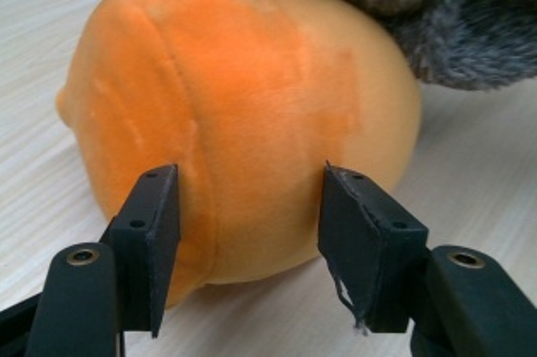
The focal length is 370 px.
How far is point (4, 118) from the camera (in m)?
0.233
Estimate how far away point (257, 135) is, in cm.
11.6
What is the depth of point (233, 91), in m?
0.115
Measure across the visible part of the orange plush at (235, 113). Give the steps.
True size ~ 13.0 cm
Opposite edges: (89, 177), (395, 45)
Size in the image = sqrt((395 - 89)**2 + (177 - 45)**2) = 333 px
